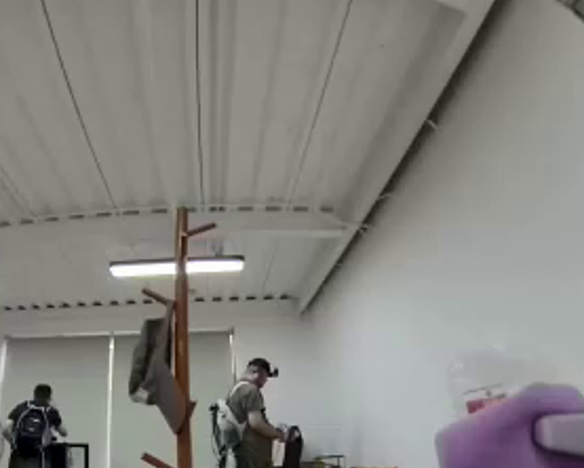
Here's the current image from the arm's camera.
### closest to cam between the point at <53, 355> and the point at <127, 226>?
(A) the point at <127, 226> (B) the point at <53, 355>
(A)

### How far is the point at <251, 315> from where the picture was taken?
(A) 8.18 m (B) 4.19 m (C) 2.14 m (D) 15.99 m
(B)

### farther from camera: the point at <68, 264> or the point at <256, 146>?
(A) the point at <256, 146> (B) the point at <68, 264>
(B)

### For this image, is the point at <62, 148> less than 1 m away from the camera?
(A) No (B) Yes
(A)

